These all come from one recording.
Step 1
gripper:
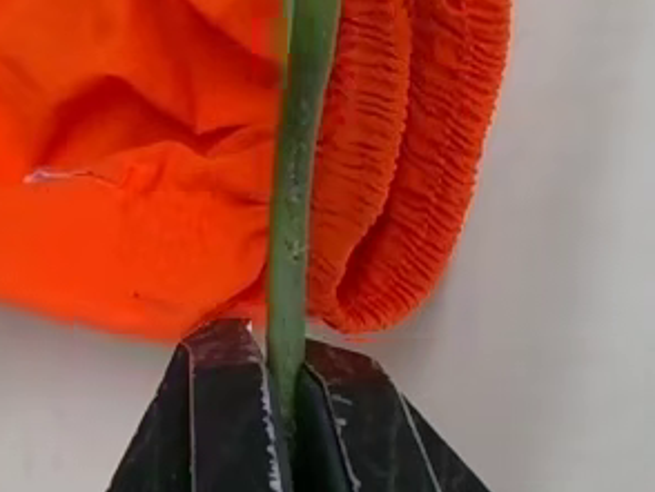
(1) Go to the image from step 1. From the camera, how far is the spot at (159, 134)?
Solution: 20.1 centimetres
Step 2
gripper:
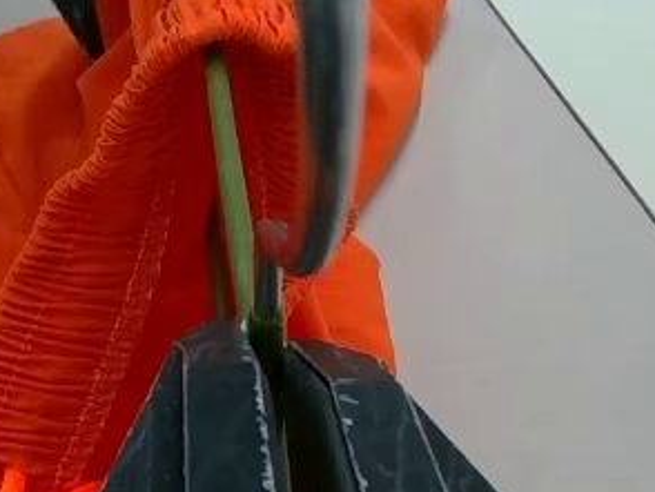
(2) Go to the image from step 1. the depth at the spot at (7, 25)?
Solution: 20.0 centimetres
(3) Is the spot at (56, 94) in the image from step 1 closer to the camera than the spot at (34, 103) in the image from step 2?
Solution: yes
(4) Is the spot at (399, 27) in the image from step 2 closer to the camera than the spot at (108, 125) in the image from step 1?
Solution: no
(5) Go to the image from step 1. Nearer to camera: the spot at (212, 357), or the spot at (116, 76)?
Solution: the spot at (212, 357)
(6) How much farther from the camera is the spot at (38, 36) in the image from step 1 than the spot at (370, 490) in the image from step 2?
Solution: 13.4 centimetres
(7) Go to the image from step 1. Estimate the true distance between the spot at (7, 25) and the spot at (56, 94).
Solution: 2.1 centimetres
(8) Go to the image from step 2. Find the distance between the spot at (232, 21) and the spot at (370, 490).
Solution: 7.9 centimetres
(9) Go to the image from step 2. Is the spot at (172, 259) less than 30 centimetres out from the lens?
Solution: yes
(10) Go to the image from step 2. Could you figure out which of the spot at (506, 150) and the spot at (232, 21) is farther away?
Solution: the spot at (506, 150)
